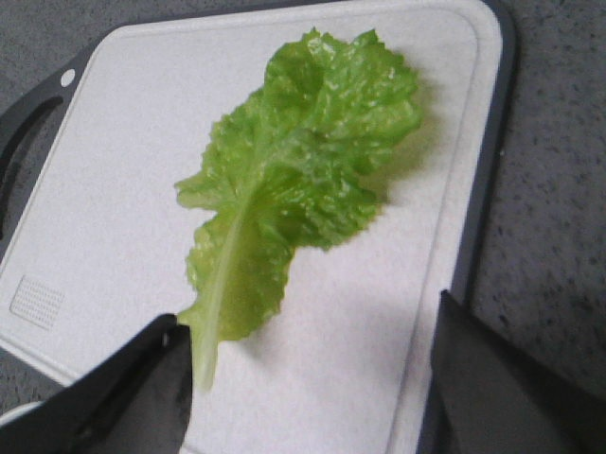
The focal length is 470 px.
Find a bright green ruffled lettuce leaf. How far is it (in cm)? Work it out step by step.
Location: (287, 158)
Edges: (194, 286), (395, 53)
Apparent size = √((395 − 194)² + (286 − 53)²) = 308 px
Real size ≈ 14.1 cm
Depth = focal length × real size ÷ apparent size = 470 × 14.1 ÷ 308 = 21.5 cm
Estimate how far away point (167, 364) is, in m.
0.10
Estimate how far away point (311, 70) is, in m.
0.23
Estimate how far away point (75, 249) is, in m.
0.29
